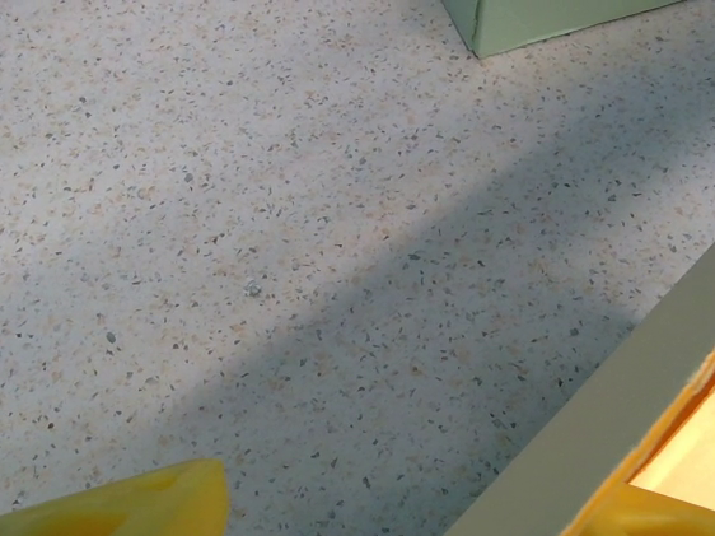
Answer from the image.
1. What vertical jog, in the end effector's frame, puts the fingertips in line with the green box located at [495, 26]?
85 millimeters up
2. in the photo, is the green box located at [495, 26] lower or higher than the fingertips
higher
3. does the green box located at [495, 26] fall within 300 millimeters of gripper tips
yes
